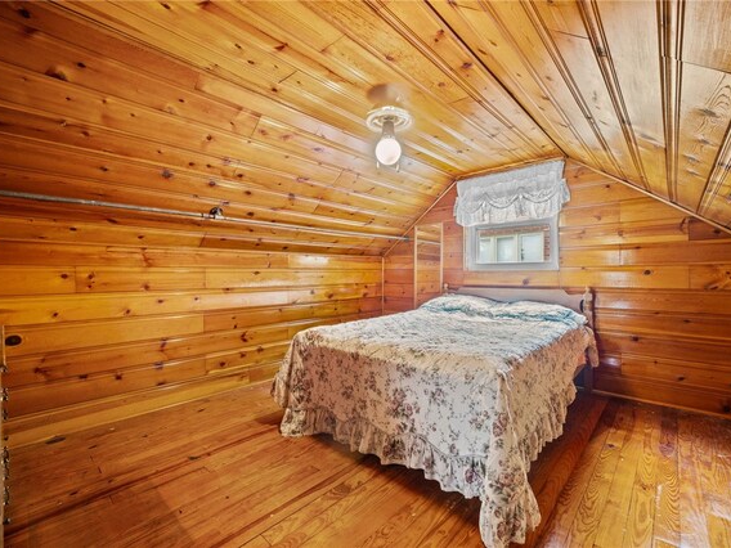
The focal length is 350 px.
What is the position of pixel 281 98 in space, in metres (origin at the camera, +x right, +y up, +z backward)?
(-0.49, 1.02, -2.06)

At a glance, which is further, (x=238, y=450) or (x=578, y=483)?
(x=238, y=450)

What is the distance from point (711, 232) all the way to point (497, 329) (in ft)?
5.91

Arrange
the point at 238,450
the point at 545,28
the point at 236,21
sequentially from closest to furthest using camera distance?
1. the point at 545,28
2. the point at 236,21
3. the point at 238,450

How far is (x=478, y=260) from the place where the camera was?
3.86 m

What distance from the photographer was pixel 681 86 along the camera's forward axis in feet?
2.98

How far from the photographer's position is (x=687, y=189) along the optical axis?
2016mm

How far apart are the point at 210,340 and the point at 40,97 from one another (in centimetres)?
207

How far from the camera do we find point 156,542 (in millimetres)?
1511

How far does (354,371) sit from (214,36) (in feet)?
5.94

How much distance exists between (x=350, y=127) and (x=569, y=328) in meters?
2.15

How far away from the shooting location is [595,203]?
10.2 feet

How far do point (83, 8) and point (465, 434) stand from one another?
7.71 ft

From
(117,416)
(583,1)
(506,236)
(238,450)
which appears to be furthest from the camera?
(506,236)

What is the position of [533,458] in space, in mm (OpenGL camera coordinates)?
(877, -961, -1816)

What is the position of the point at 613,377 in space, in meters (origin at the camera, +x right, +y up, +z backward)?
(2.17, -0.91, -3.04)

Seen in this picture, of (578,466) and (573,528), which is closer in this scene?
(573,528)

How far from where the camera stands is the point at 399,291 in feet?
15.2

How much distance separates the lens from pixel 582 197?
125 inches

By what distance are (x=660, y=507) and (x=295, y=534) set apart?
1700mm

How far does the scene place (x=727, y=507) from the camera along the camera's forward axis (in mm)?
1617

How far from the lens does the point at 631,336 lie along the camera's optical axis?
117 inches

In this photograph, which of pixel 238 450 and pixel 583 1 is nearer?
pixel 583 1
